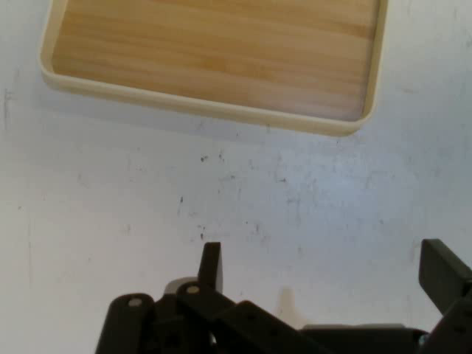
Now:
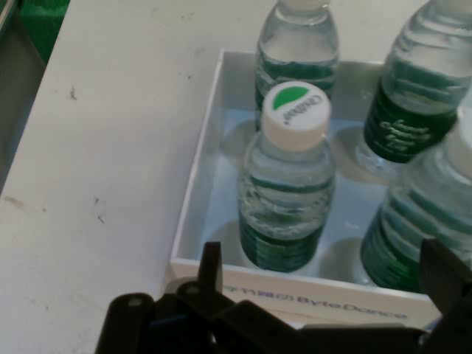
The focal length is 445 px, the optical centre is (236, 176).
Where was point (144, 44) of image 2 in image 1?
out of view
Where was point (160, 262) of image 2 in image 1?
out of view
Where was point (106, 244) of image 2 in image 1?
out of view
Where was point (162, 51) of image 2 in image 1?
out of view
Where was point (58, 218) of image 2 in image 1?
out of view
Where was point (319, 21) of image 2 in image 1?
out of view
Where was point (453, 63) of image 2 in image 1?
out of view
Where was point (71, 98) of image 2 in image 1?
out of view
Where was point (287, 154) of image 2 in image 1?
out of view
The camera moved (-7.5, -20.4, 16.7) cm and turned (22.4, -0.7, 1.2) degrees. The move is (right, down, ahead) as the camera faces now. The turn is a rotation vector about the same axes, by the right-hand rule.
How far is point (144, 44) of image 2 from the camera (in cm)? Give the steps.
Same point in image 1: out of view, so can't triangulate
Estimated depth ≈ 51.2 cm
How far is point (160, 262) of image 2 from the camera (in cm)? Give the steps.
Same point in image 1: out of view, so can't triangulate
Estimated depth ≈ 37.7 cm
